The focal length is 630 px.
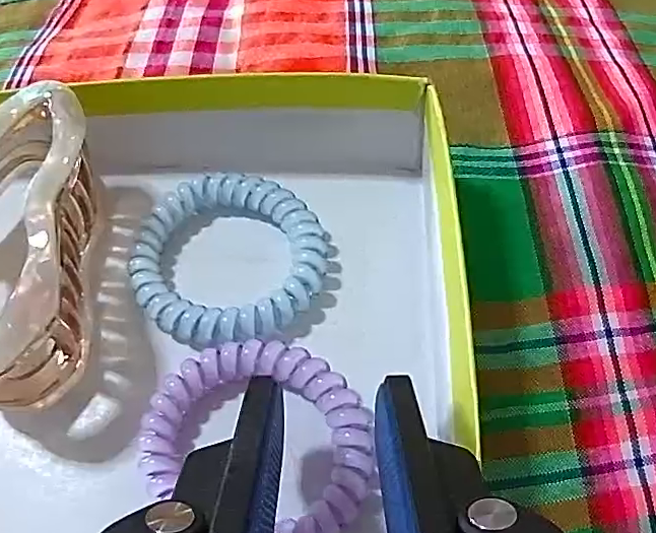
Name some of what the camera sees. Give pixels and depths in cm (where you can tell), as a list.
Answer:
- plaid cloth (634,270): 16.3 cm
- purple coil tie (166,420)
- blue coil tie (233,325)

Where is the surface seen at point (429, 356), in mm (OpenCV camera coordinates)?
(25, 22, 152)

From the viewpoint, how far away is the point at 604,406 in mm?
143

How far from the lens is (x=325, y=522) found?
12.5cm

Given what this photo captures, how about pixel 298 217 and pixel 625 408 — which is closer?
pixel 625 408

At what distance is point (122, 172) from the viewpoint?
189 millimetres

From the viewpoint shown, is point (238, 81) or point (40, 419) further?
point (238, 81)

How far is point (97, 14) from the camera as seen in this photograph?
245mm

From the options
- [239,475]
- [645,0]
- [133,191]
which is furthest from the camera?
[645,0]

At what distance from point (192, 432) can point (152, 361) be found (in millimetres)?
23

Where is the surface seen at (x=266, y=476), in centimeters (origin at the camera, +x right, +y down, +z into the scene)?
(-1.0, 3.3, 9.5)

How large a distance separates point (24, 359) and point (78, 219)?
47 millimetres

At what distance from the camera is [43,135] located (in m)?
0.157

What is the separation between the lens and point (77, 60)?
0.222 m

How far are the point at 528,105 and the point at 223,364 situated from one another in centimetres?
13.5

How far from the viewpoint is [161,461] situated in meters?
0.137

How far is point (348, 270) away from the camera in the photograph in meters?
0.168

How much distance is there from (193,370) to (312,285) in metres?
0.037
